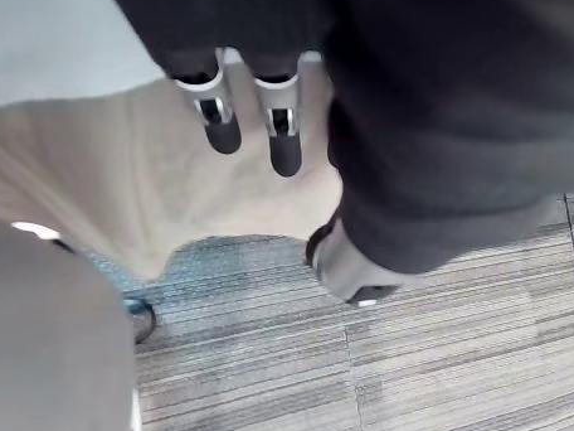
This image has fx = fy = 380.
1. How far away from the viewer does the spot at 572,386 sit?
about 637 mm
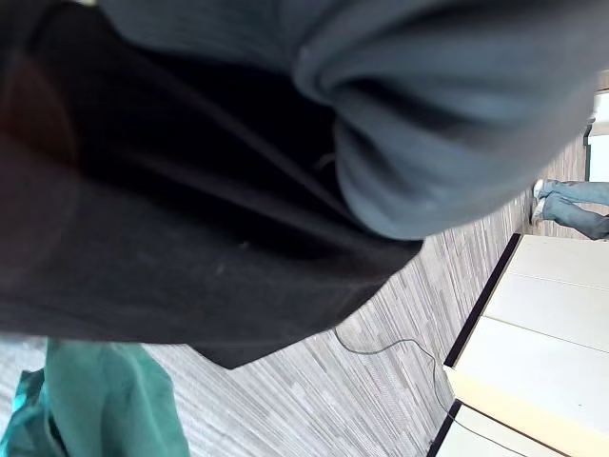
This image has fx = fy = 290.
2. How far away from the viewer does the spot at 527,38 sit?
about 37 mm
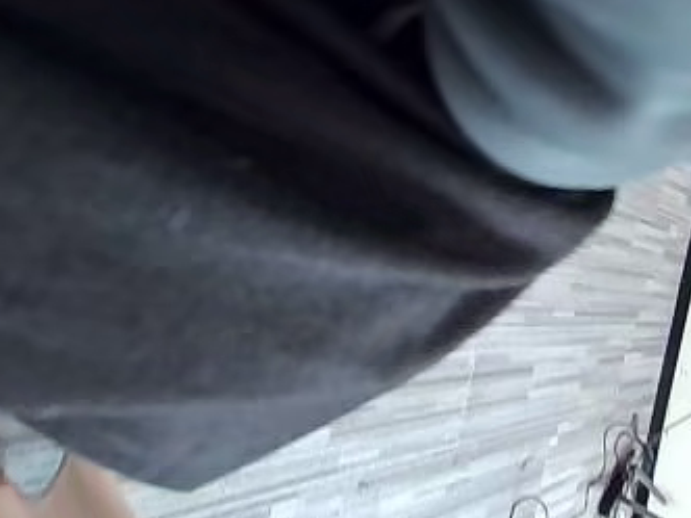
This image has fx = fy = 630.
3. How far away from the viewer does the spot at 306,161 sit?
about 65 mm
